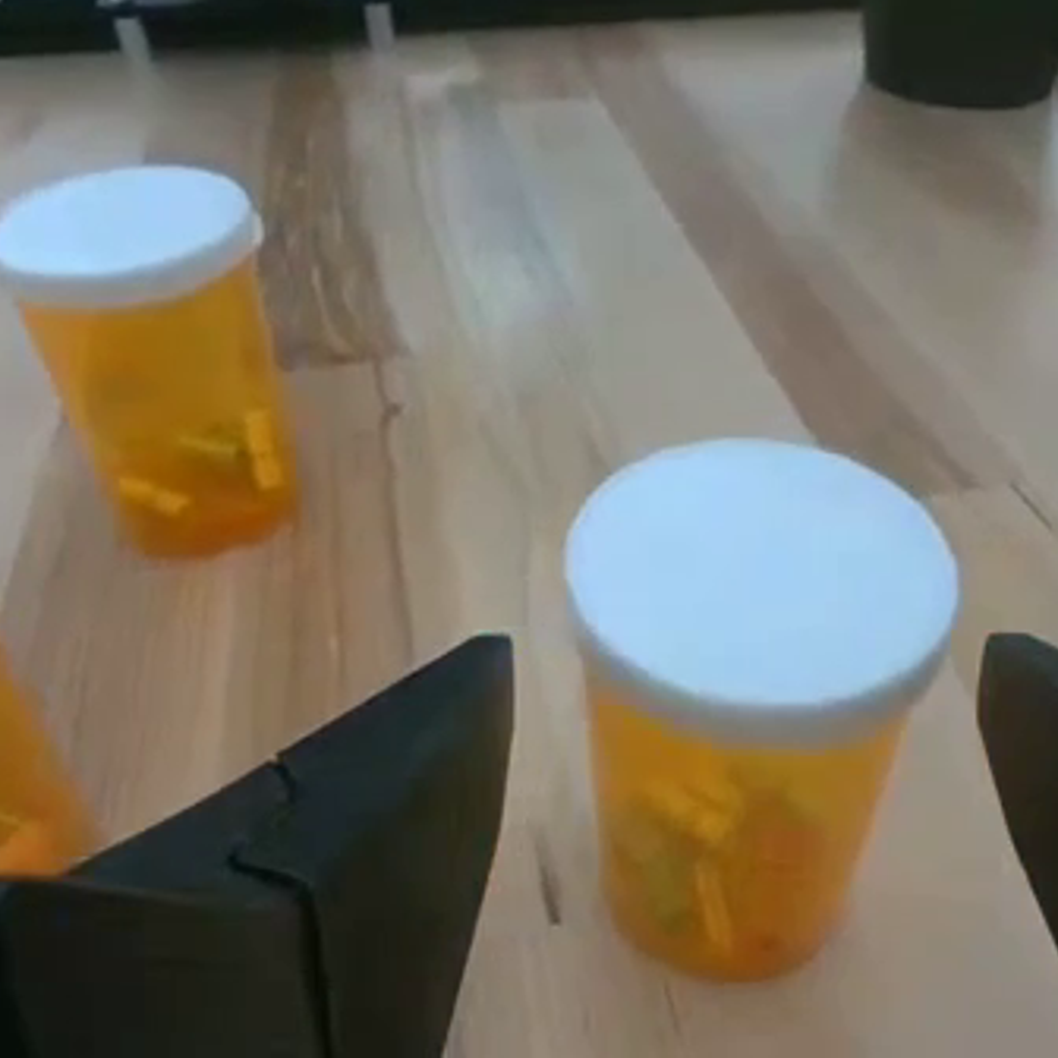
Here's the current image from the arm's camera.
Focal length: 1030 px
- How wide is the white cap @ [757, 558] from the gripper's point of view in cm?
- 4.3 cm
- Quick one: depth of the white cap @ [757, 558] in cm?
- 11.8 cm
